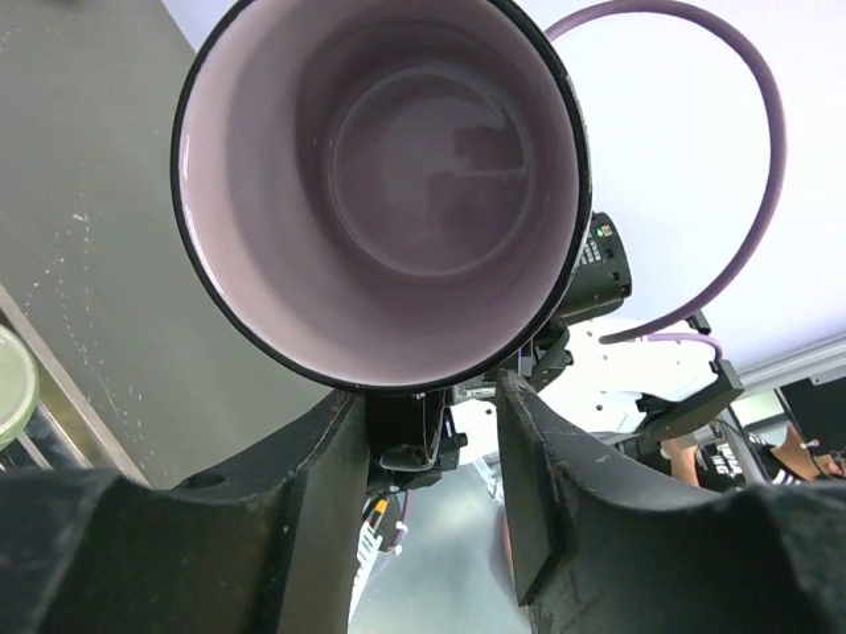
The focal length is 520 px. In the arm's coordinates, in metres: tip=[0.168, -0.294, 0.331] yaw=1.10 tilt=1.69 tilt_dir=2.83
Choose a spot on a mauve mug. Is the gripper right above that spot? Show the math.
Mauve mug: pixel (380, 171)
Where the gripper would land: left of the picture
Offset right in the picture ~ -0.048 m, after correcting for the viewing angle (in raw pixels, the point is right of the landing spot)
Offset up in the picture ~ 0.037 m
Picture right, in the arm's axes = (cos(yaw), sin(yaw)) = (cos(1.10), sin(1.10)) = (0.454, 0.891)
Picture up, in the arm's axes = (-sin(yaw), cos(yaw)) = (-0.891, 0.454)
Move = offset right * picture right + offset up * picture up = -0.048 * (0.454, 0.891) + 0.037 * (-0.891, 0.454) = (-0.055, -0.026) m
Target = tip + move = (0.168, -0.294) + (-0.055, -0.026) = (0.113, -0.320) m
Length of the move = sqrt((-0.055)**2 + (-0.026)**2) = 0.061 m
Lined up (within 0.02 m)? 0.061 >= 0.02, so no
